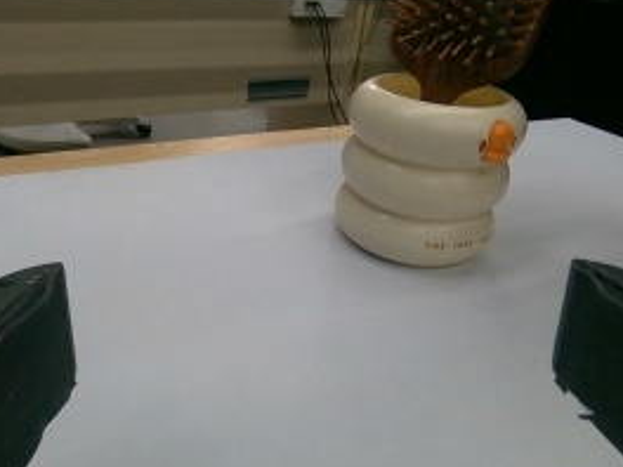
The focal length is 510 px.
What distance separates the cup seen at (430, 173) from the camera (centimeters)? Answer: 29.5 centimetres.
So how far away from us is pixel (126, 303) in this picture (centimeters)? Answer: 26.2 centimetres.
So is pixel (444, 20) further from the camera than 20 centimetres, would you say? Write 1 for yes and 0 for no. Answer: 1
